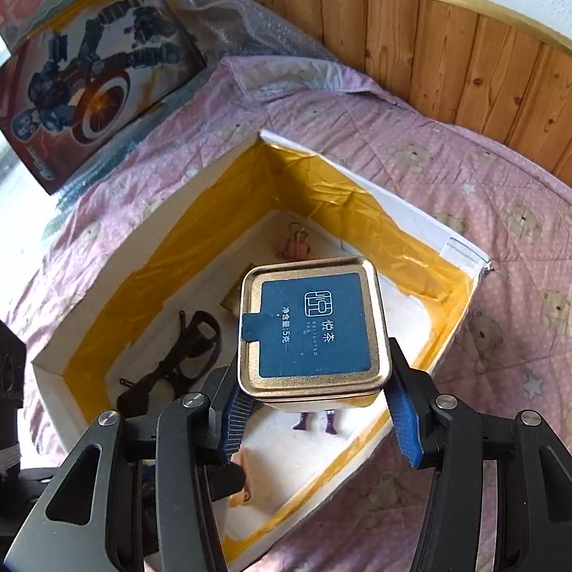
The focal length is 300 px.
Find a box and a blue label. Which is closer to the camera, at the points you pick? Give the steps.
Box: at (188, 256), depth ≈ 27.2 cm
Blue label: at (308, 328), depth ≈ 9.2 cm
Comparison: 9.2 < 27.2
Closer to the camera: blue label
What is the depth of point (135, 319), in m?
0.252
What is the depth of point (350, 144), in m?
0.403
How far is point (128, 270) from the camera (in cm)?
21.9
